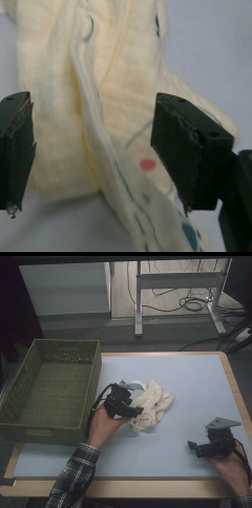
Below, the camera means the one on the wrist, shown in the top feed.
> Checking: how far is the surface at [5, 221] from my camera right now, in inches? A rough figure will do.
The surface at [5, 221] sits about 5 in away.
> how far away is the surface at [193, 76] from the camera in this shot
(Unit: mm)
Maybe 204 mm.
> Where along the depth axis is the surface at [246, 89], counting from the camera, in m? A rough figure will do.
Roughly 0.21 m from the viewpoint.
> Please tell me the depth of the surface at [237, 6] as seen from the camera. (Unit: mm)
That's 248 mm.
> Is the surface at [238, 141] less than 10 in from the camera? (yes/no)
Yes.
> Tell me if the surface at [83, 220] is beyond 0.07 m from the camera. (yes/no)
Yes.
